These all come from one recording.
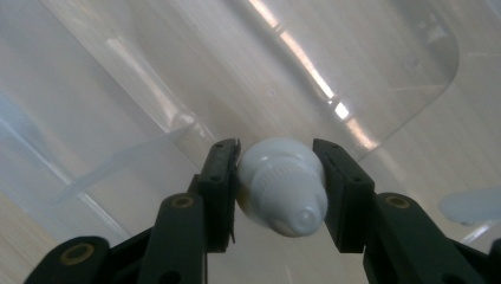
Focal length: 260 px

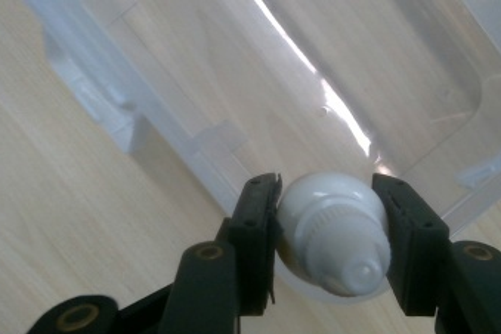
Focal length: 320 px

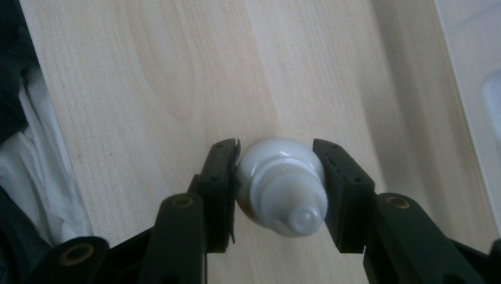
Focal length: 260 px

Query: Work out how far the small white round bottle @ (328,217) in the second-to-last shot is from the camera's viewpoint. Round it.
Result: Around 8 centimetres
